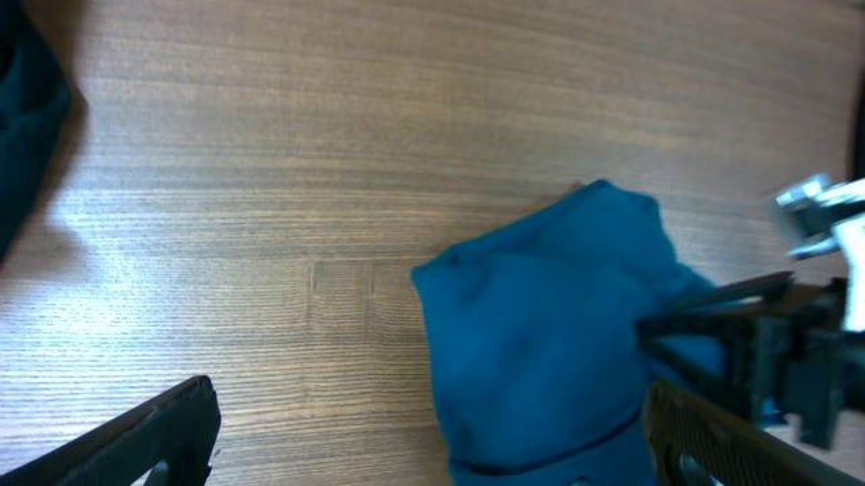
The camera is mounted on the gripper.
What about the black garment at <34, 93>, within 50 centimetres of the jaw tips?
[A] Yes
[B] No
[A] Yes
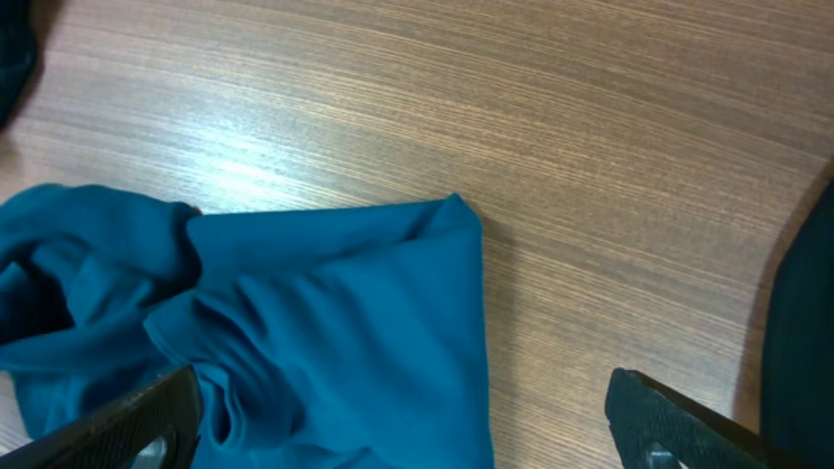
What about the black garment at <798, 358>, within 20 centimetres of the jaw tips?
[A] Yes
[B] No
[B] No
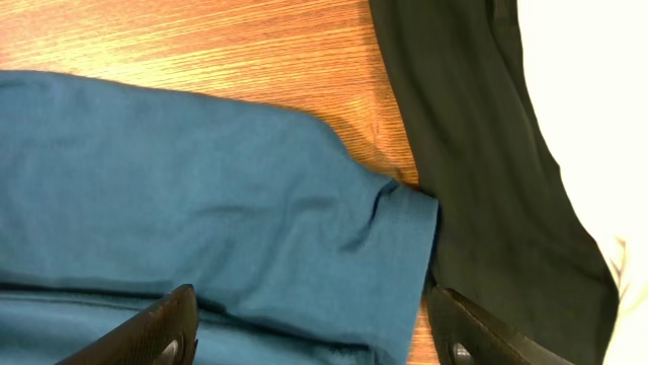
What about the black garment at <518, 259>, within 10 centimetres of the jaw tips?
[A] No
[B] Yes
[A] No
